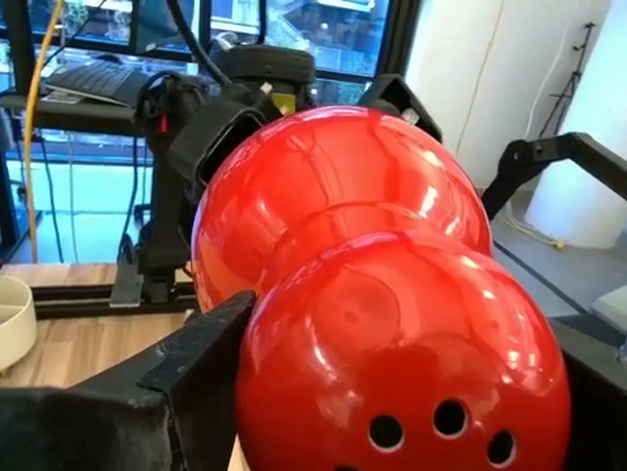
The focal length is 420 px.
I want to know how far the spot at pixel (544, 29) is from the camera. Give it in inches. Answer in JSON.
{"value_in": 123.7}
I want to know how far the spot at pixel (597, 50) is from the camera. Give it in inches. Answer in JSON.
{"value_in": 112.2}
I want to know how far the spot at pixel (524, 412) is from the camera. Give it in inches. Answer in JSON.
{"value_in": 2.5}
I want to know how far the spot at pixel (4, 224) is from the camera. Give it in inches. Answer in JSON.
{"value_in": 75.4}
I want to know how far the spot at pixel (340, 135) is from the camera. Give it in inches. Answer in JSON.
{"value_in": 5.0}
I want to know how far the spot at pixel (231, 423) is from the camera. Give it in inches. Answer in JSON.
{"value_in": 3.4}
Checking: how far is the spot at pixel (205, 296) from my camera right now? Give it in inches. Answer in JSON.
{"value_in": 5.3}
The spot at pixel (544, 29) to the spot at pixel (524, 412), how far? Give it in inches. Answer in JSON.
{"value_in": 151.9}
